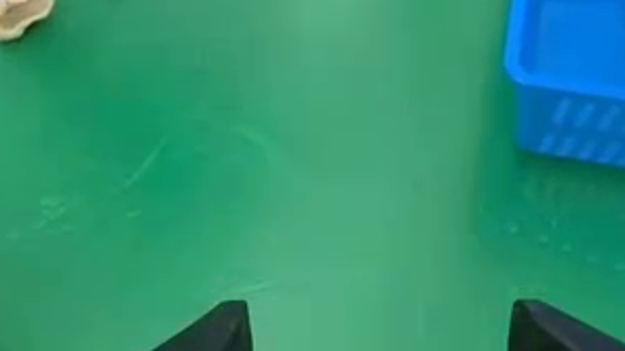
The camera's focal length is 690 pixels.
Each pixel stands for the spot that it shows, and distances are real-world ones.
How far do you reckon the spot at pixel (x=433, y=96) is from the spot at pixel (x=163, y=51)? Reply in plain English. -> The segment joining the spot at pixel (x=433, y=96) and the spot at pixel (x=163, y=51) has a length of 11.4 centimetres.
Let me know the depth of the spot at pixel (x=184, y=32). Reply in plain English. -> The depth of the spot at pixel (x=184, y=32) is 29.6 centimetres.
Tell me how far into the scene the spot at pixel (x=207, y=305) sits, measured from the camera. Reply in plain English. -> Along the camera's viewing axis, the spot at pixel (x=207, y=305) is 22.7 centimetres out.
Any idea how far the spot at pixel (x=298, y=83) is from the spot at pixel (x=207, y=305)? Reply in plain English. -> The distance from the spot at pixel (x=298, y=83) to the spot at pixel (x=207, y=305) is 9.8 centimetres.
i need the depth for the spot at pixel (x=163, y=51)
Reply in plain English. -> The range from the camera to the spot at pixel (x=163, y=51) is 29.0 centimetres.
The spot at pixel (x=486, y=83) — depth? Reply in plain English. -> As far as I can tell, the spot at pixel (x=486, y=83) is 26.9 centimetres from the camera.
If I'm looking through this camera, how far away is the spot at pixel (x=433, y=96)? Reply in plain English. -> The z-distance from the camera to the spot at pixel (x=433, y=96) is 26.7 centimetres.
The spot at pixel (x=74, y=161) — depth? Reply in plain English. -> The spot at pixel (x=74, y=161) appears at a camera distance of 26.2 centimetres.
